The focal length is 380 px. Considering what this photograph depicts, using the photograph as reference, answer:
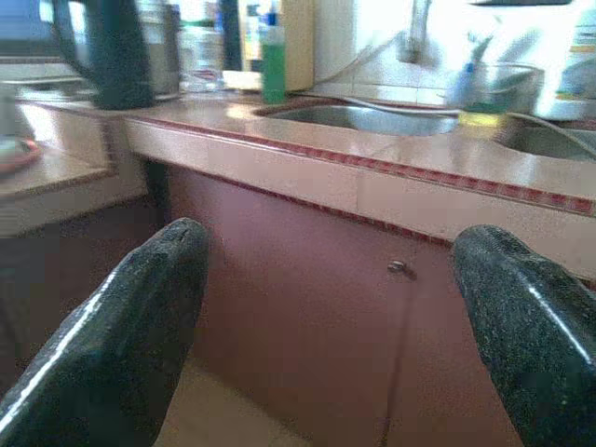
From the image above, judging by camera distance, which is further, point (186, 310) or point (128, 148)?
point (128, 148)

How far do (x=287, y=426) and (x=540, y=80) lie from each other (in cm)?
93.9

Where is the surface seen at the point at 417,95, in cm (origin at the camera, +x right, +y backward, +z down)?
(30.2, -94.2, -31.1)

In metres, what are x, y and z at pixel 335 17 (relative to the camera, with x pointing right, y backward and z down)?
(0.102, -0.997, -0.539)

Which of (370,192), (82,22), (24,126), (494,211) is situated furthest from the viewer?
(24,126)

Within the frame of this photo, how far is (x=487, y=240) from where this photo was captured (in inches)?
3.52

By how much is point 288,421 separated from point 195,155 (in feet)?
2.187

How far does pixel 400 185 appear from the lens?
437mm

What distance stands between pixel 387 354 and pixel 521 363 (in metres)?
0.591

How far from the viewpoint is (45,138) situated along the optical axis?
93.3 centimetres

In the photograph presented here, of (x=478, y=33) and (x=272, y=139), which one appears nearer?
(x=272, y=139)

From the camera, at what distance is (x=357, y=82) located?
102.2 cm

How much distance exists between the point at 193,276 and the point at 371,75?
1.014m

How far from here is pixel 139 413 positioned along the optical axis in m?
0.064

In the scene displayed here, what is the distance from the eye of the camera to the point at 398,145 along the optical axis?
53.4 centimetres

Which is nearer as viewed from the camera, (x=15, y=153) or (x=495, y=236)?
(x=495, y=236)

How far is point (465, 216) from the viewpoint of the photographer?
403 mm

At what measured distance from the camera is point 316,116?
973mm

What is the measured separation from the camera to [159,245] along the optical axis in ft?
0.262

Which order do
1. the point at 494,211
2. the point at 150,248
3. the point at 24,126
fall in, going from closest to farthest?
the point at 150,248 < the point at 494,211 < the point at 24,126

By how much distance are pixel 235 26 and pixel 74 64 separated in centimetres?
42.0

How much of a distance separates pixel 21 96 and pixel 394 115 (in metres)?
0.942

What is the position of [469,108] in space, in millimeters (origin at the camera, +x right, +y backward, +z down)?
(319, -691, -205)
